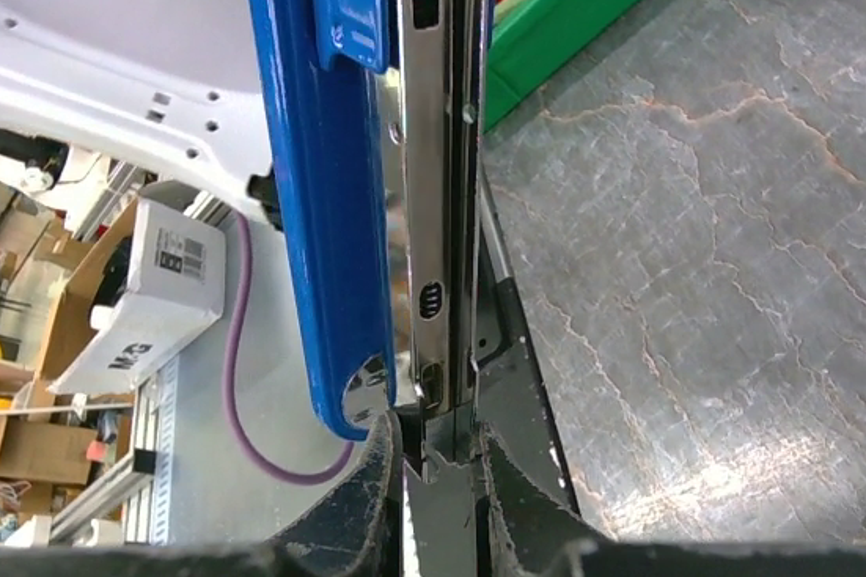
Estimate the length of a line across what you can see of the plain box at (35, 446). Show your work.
True size ≈ 27.4 cm
Endpoints: (30, 481), (40, 423)
Apparent size = √((40 − 30)² + (481 − 423)²) = 59 px
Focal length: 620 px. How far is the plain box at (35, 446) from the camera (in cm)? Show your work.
Depth = focal length × true size / apparent size = 620 × 27.4 / 59 = 287.9 cm
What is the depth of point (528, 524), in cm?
8.4
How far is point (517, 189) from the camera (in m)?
0.43
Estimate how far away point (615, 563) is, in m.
0.03
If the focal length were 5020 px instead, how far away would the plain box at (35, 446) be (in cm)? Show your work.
Depth = focal length × true size / apparent size = 5020 × 27.4 / 59 = 2331.3 cm
